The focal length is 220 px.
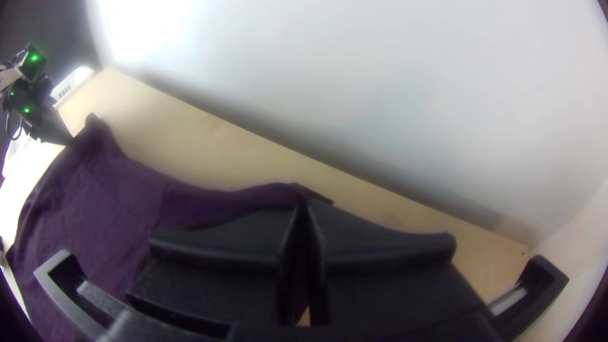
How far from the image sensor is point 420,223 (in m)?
0.244

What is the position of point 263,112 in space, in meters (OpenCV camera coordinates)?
(-0.082, -0.066, 0.429)

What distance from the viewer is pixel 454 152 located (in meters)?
0.290

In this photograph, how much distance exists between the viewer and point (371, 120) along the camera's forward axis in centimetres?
33.0

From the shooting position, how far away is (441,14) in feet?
0.605

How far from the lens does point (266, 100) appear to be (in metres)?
0.406

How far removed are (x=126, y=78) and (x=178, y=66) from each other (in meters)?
0.159

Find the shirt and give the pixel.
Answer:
(95, 203)

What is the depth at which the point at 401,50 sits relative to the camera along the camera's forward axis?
0.240 meters

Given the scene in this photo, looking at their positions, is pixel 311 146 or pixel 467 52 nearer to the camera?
pixel 467 52

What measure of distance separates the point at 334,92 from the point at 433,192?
0.267 m

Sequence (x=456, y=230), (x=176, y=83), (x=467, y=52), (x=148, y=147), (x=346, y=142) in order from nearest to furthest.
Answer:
(x=467, y=52)
(x=456, y=230)
(x=148, y=147)
(x=346, y=142)
(x=176, y=83)

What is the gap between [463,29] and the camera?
7.08 inches

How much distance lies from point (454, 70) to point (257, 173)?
0.958 feet

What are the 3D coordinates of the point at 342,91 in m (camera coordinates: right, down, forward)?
(0.058, -0.082, 0.321)

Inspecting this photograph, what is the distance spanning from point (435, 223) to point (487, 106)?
181 mm

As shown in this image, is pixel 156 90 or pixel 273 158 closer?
pixel 273 158

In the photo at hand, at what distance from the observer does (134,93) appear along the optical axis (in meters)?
0.373
